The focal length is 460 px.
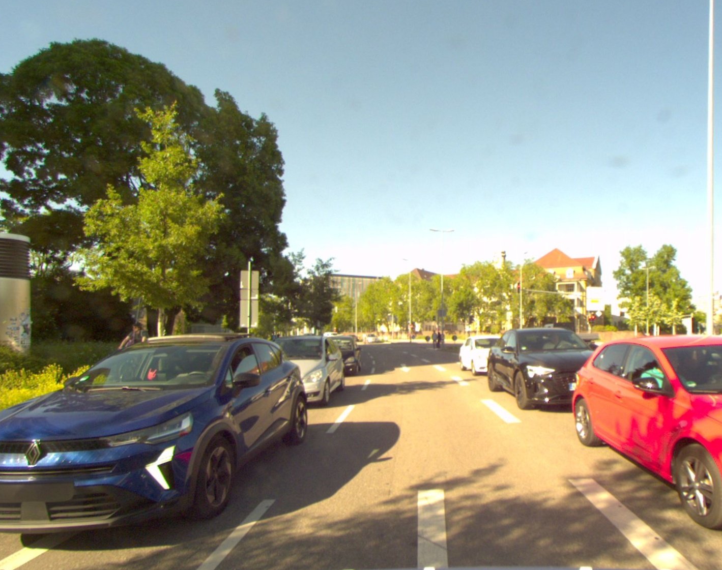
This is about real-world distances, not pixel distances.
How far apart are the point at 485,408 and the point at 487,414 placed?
2.53 ft

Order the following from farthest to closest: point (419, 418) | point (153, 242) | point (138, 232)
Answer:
point (138, 232)
point (153, 242)
point (419, 418)

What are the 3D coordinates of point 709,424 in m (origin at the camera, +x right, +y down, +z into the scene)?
(2.64, 1.05, 3.07)

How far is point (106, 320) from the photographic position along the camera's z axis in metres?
38.9

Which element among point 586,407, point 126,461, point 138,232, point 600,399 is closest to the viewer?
point 126,461

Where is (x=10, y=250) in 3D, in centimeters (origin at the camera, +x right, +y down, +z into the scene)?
(-970, -83, 1493)

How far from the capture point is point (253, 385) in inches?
216

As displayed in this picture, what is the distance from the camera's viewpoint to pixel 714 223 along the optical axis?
502 inches

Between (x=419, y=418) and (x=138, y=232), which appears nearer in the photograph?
(x=419, y=418)

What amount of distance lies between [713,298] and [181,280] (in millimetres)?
14351

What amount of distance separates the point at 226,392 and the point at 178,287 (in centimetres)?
627

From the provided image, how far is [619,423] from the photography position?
429 cm

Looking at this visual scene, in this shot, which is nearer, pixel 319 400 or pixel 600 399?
pixel 600 399

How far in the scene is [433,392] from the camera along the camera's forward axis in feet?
41.4

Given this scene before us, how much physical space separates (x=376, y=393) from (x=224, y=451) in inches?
354

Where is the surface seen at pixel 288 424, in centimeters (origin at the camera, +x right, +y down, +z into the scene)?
(-95, 191, 631)

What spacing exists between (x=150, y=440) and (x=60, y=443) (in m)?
0.59

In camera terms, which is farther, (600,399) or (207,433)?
(600,399)

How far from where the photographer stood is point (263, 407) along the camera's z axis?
5.40m

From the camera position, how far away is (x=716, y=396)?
13.7ft

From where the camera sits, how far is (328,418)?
939 cm

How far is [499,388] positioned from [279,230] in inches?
949

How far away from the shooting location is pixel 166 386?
584 centimetres
